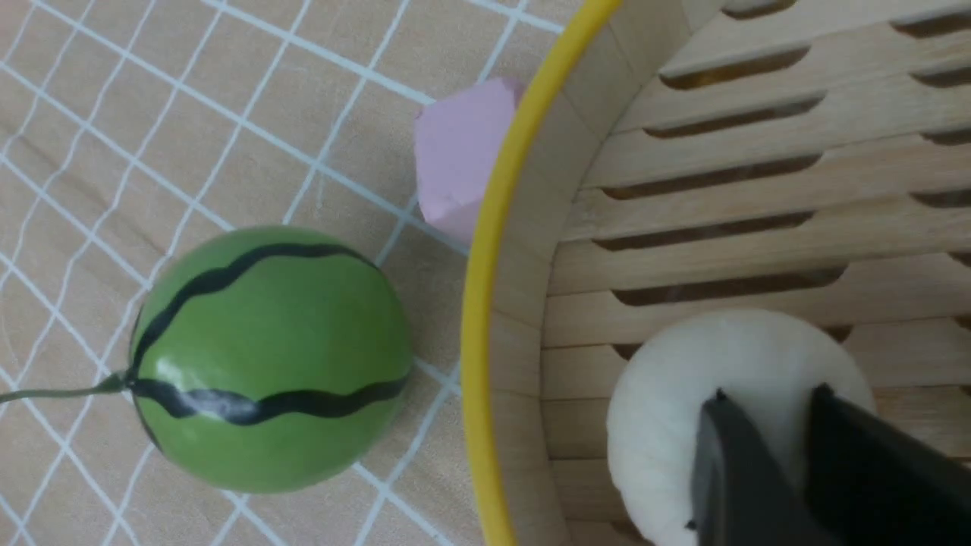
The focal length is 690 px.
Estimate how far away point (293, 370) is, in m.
0.18
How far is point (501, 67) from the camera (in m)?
0.23
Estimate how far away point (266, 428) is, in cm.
18.0
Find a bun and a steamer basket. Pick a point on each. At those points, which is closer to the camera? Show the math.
Bun: at (683, 393), depth ≈ 12.0 cm
Steamer basket: at (758, 228), depth ≈ 17.2 cm
Comparison: 12.0 < 17.2
Closer: bun
